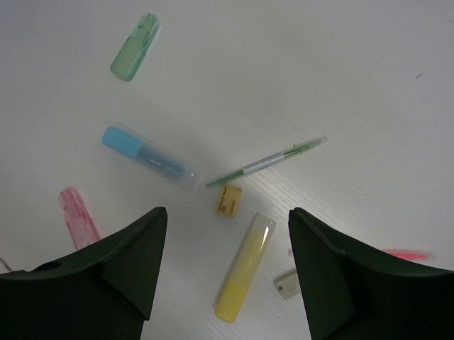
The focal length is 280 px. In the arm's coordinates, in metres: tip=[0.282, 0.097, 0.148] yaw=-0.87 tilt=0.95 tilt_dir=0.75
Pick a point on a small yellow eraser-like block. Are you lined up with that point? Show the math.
Small yellow eraser-like block: at (230, 194)
Going straight down, the gripper lands at: (239, 206)
Offset right in the image ~ -0.009 m
Offset up in the image ~ 0.014 m
Image right, in the arm's axes = (cos(yaw), sin(yaw)) = (cos(-0.87), sin(-0.87)) = (0.645, -0.764)
Image up, in the arm's axes = (-sin(yaw), cos(yaw)) = (0.764, 0.645)
Move = offset right * image right + offset up * image up = -0.009 * (0.645, -0.764) + 0.014 * (0.764, 0.645) = (0.005, 0.016) m
New position = tip + move = (0.282, 0.097) + (0.005, 0.016) = (0.287, 0.113) m
Length of the move = sqrt(0.005**2 + 0.016**2) = 0.017 m
Lined up (within 0.02 m)? 0.017 < 0.02, so yes
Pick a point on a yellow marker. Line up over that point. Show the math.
Yellow marker: at (240, 279)
Going straight down, the gripper lands at: (239, 206)
Offset right in the image ~ 0.000 m
Offset up in the image ~ -0.077 m
Image right, in the arm's axes = (cos(yaw), sin(yaw)) = (cos(-0.87), sin(-0.87)) = (0.645, -0.764)
Image up, in the arm's axes = (-sin(yaw), cos(yaw)) = (0.764, 0.645)
Move = offset right * image right + offset up * image up = 0.000 * (0.645, -0.764) + (-0.077) * (0.764, 0.645) = (-0.059, -0.050) m
New position = tip + move = (0.282, 0.097) + (-0.059, -0.050) = (0.223, 0.047) m
Length of the move = sqrt((-0.059)**2 + (-0.050)**2) = 0.077 m
Lined up before the move (within 0.02 m)? 0.077 >= 0.02, so no
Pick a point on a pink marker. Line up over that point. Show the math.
Pink marker: at (81, 226)
Going straight down, the gripper lands at: (239, 206)
Offset right in the image ~ -0.180 m
Offset up in the image ~ -0.021 m
Image right, in the arm's axes = (cos(yaw), sin(yaw)) = (cos(-0.87), sin(-0.87)) = (0.645, -0.764)
Image up, in the arm's axes = (-sin(yaw), cos(yaw)) = (0.764, 0.645)
Move = offset right * image right + offset up * image up = -0.180 * (0.645, -0.764) + (-0.021) * (0.764, 0.645) = (-0.132, 0.124) m
New position = tip + move = (0.282, 0.097) + (-0.132, 0.124) = (0.150, 0.221) m
Length of the move = sqrt((-0.132)**2 + 0.124**2) = 0.181 m
Lined up before the move (within 0.02 m)? 0.181 >= 0.02, so no
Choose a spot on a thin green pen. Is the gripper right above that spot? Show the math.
Thin green pen: at (277, 159)
Going straight down, the gripper lands at: (239, 206)
Offset right in the image ~ 0.042 m
Offset up in the image ~ 0.053 m
Image right, in the arm's axes = (cos(yaw), sin(yaw)) = (cos(-0.87), sin(-0.87)) = (0.645, -0.764)
Image up, in the arm's axes = (-sin(yaw), cos(yaw)) = (0.764, 0.645)
Move = offset right * image right + offset up * image up = 0.042 * (0.645, -0.764) + 0.053 * (0.764, 0.645) = (0.068, 0.002) m
New position = tip + move = (0.282, 0.097) + (0.068, 0.002) = (0.350, 0.099) m
Length of the move = sqrt(0.068**2 + 0.002**2) = 0.068 m
Lined up (within 0.02 m)? 0.068 >= 0.02, so no
